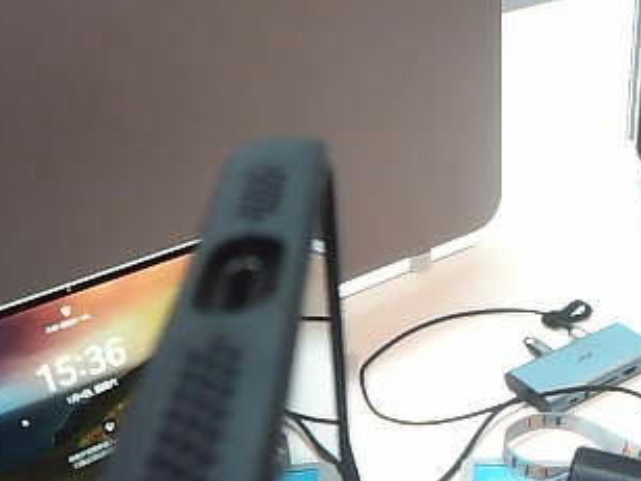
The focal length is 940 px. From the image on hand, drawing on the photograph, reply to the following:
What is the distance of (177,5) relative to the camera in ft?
2.29

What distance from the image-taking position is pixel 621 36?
164.4cm

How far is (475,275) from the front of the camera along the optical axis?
0.91m

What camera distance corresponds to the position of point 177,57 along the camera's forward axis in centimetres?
71.2

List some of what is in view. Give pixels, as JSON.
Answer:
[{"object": "black phone", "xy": [200, 465]}]

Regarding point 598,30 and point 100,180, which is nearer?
point 100,180

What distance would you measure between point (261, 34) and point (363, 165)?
160mm

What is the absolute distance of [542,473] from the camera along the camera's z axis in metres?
0.65

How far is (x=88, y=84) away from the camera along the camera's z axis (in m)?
0.68

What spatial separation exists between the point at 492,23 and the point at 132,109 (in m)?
0.35

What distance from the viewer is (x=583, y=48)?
1592mm

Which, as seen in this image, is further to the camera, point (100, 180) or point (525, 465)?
point (100, 180)

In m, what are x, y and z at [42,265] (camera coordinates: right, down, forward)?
(-0.205, 0.018, 0.718)

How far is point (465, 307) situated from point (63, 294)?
41.1 cm

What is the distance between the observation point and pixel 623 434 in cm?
68.2

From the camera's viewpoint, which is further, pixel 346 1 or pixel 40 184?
pixel 346 1

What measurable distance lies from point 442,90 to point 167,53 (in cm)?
26.9

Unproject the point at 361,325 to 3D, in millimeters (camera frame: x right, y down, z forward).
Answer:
(37, 77, 849)
